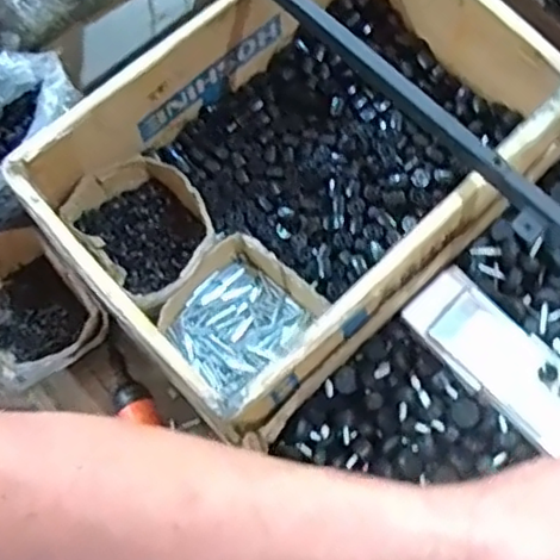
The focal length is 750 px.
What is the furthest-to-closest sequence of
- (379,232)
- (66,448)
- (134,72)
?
1. (379,232)
2. (134,72)
3. (66,448)

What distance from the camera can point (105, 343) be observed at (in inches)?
34.73

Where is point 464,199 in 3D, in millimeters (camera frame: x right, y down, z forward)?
(184, -80, 735)

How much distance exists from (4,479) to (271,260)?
49.6 cm

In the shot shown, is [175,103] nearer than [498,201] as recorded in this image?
No

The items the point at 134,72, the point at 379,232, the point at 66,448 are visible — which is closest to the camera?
the point at 66,448

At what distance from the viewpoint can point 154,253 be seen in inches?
34.25

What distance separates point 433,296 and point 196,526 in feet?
1.628

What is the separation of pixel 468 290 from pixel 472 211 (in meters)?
0.096

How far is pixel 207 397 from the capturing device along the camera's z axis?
0.685 m

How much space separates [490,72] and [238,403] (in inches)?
19.34

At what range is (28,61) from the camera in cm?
80.6

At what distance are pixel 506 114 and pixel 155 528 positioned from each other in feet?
2.308

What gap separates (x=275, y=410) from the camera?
0.714 m

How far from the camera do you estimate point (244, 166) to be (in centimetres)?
91.8

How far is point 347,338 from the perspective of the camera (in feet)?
2.403

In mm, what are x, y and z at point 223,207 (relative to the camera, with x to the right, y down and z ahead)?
(-68, -87, 897)

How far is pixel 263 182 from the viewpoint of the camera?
90.9 centimetres

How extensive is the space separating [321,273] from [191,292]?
0.481ft

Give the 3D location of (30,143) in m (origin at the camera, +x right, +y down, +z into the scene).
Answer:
(-0.247, -0.136, 0.747)

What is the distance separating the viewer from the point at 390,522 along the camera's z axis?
0.369 meters

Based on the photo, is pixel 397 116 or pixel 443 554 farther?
pixel 397 116
